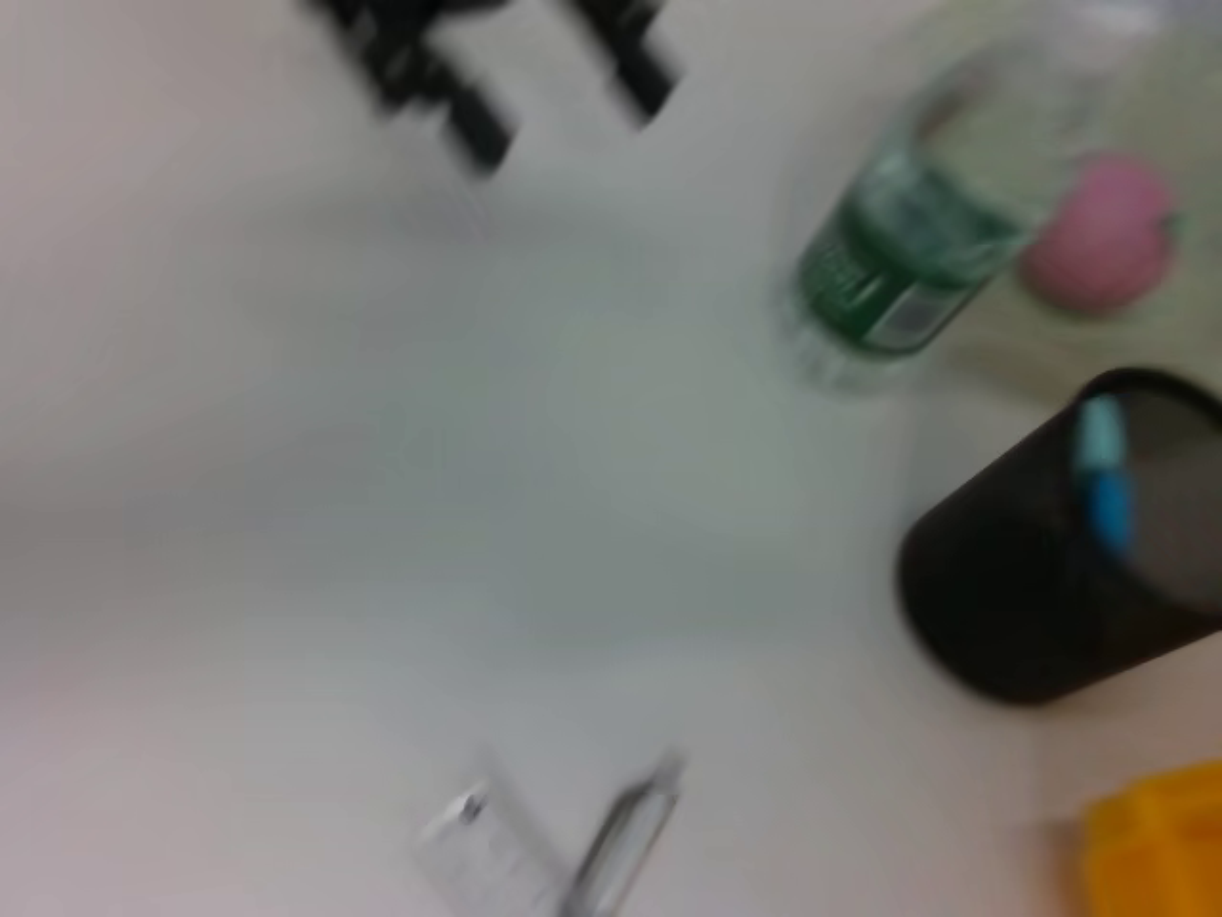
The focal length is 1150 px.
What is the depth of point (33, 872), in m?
0.294
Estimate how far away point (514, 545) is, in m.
0.372
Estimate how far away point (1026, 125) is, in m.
0.343
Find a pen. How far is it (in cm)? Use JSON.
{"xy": [623, 851], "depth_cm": 33.7}
